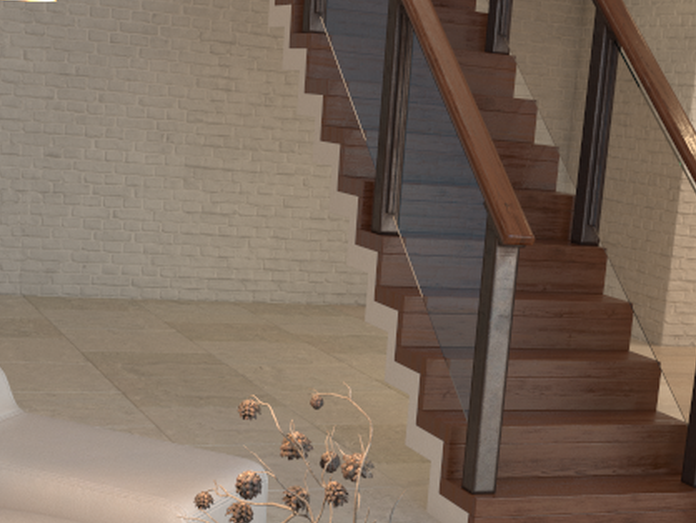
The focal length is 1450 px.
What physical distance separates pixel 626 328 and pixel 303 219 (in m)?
4.76

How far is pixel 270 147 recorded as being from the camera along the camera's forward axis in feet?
33.2

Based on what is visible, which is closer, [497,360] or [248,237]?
[497,360]

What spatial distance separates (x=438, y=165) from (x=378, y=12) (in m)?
0.88

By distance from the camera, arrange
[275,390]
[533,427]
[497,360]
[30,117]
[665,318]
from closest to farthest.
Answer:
1. [497,360]
2. [533,427]
3. [665,318]
4. [275,390]
5. [30,117]

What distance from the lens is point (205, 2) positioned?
9860 mm

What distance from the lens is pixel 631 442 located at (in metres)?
5.25

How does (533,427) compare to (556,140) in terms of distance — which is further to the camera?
(556,140)

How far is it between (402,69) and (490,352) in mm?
1338

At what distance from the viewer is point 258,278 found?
10208mm

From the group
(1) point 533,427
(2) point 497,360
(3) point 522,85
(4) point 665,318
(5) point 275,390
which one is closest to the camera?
(2) point 497,360

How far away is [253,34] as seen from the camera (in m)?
10.00

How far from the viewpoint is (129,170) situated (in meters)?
9.81

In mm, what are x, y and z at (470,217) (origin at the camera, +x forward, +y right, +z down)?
(5015, 420, -147)

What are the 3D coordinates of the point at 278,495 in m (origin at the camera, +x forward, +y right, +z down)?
(5.23, -0.25, 0.85)

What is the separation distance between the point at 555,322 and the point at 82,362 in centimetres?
287

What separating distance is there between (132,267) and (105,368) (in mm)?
2565

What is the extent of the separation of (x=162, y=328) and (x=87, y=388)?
6.27 feet

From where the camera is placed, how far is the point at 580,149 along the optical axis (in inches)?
241

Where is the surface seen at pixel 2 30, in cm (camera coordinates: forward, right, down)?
(945, -212, -139)

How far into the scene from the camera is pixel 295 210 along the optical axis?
33.6 ft

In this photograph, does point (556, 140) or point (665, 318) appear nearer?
point (665, 318)

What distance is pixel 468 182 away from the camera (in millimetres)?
5038
